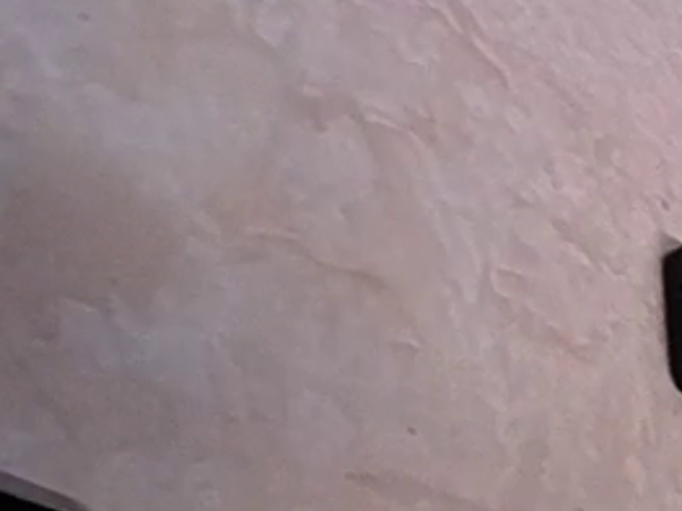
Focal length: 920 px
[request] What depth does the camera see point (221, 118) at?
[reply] 27.1 cm
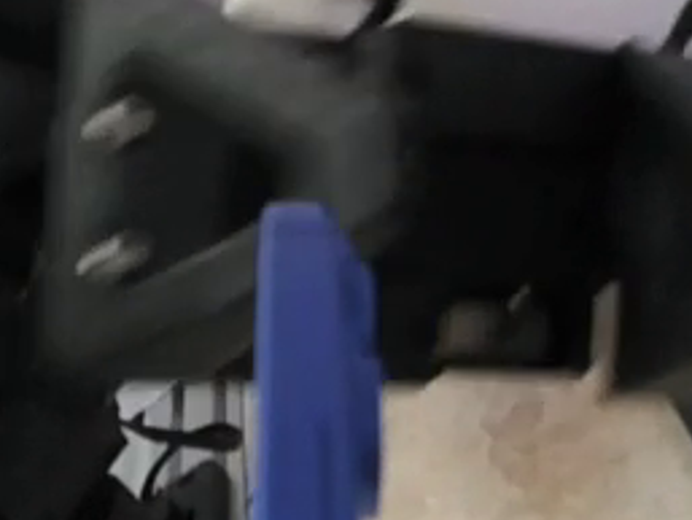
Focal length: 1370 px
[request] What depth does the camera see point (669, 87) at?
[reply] 25.0 cm
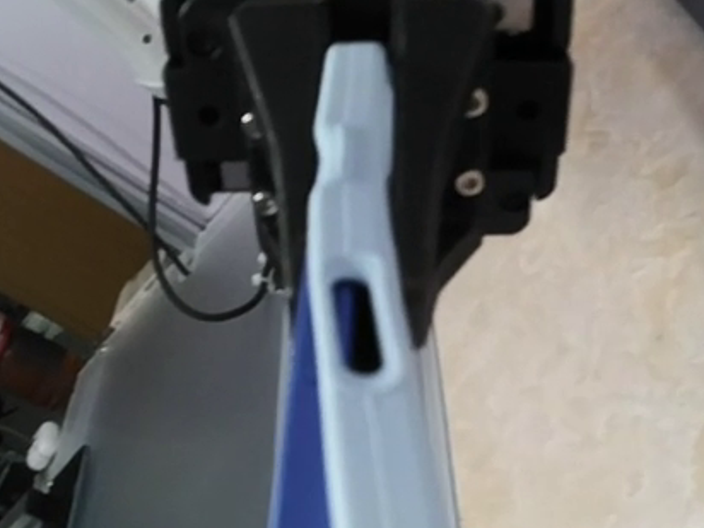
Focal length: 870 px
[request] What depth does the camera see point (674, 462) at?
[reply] 27.2 cm
